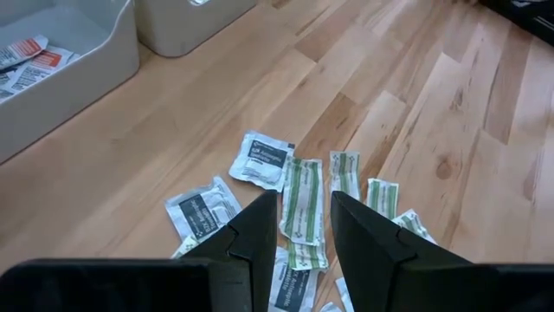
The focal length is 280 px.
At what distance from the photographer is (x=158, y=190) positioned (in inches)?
9.53

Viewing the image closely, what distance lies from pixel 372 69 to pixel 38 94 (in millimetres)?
354

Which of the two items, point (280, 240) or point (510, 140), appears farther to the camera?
point (510, 140)

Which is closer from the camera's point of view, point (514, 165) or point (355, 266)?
point (355, 266)

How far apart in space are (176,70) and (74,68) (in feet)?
0.324

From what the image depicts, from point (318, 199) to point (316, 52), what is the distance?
7.89 inches

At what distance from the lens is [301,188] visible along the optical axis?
0.882 ft

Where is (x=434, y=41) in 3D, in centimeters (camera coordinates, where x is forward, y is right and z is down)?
(43.4, 24.3, -18.3)

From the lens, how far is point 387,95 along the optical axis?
0.357 meters

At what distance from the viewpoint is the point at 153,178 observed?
0.245m

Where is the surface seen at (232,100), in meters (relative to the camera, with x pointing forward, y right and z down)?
(0.300, -0.050, -0.062)

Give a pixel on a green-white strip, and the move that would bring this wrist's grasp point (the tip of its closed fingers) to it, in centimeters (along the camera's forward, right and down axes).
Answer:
(301, 208), offset (15.1, 1.1, 2.7)

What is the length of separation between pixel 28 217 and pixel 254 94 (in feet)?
0.734

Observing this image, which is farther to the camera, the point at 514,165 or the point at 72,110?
the point at 514,165

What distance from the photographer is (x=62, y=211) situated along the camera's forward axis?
0.218 metres

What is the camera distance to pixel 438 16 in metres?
0.469

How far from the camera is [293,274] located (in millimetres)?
234

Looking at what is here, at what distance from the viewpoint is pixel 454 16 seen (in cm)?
48.1
